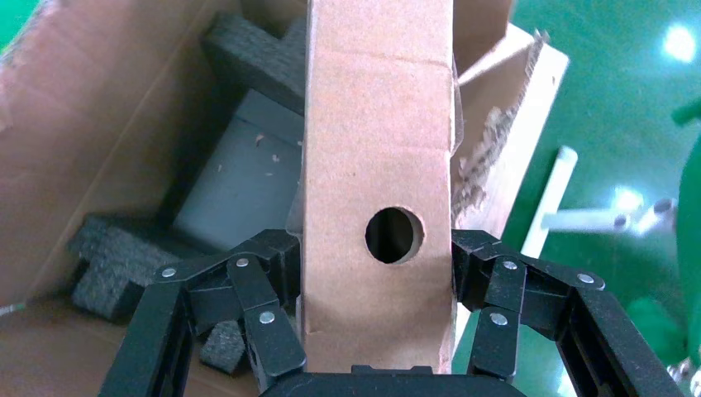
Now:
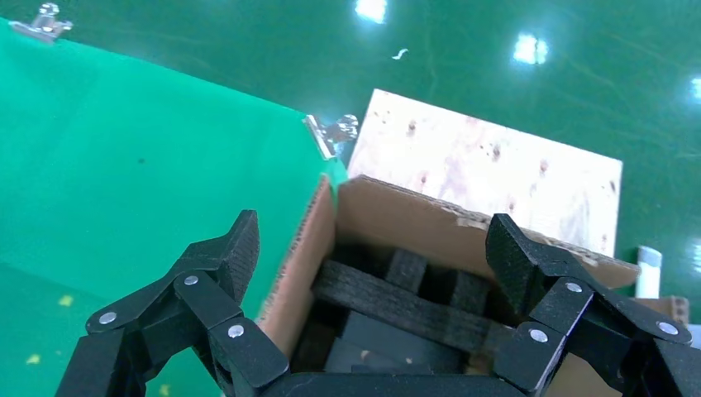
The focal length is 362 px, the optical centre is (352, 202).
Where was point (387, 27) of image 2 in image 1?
out of view
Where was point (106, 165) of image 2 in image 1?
out of view
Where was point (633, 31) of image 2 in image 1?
out of view
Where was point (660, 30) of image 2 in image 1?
out of view
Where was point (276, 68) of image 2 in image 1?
out of view
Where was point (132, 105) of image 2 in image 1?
out of view
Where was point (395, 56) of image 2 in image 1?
out of view
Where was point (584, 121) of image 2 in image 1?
out of view
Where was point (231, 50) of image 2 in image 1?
out of view
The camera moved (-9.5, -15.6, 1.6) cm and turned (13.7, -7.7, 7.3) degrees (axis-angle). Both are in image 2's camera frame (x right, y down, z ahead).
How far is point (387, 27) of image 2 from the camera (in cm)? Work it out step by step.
Same point in image 1: out of view, so can't triangulate
Estimated depth ≈ 52.4 cm
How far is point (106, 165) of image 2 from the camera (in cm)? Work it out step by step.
Same point in image 1: out of view, so can't triangulate
Estimated depth ≈ 45.9 cm
